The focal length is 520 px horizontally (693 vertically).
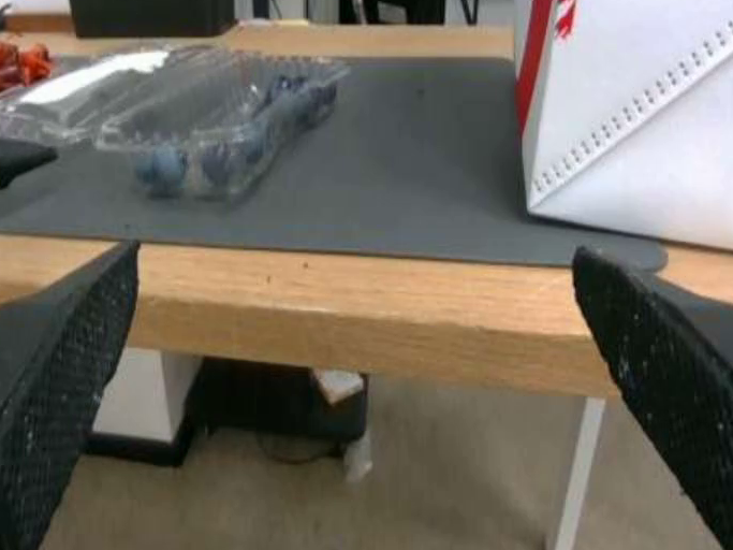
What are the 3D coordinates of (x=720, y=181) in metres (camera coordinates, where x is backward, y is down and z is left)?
(-0.248, -0.032, -0.156)

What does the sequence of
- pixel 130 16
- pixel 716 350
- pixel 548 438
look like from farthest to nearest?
pixel 548 438 → pixel 130 16 → pixel 716 350

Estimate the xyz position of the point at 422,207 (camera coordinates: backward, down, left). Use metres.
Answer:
(-0.289, -0.028, -0.030)

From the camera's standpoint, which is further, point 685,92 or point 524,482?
point 524,482

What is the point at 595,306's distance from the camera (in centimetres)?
12.0

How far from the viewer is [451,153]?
35.6cm

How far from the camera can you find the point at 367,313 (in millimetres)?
215

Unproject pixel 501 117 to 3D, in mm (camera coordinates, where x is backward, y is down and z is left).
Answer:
(-421, -93, -106)

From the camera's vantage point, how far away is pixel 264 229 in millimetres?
264

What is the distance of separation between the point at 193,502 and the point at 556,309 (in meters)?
1.087

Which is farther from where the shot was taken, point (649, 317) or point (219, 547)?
point (219, 547)

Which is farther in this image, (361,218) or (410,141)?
(410,141)

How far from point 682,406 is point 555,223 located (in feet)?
0.618

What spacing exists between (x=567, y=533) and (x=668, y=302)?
106.9 centimetres

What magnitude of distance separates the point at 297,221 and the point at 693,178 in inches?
7.25

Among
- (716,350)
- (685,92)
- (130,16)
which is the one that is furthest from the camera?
(130,16)

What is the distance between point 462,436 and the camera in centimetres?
133.2

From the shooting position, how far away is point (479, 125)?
405 mm

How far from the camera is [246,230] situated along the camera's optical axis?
0.865ft

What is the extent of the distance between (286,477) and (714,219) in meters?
1.072

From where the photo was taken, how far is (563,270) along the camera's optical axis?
24.4 cm

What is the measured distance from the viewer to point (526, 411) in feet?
4.619

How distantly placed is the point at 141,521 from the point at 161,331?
1024mm
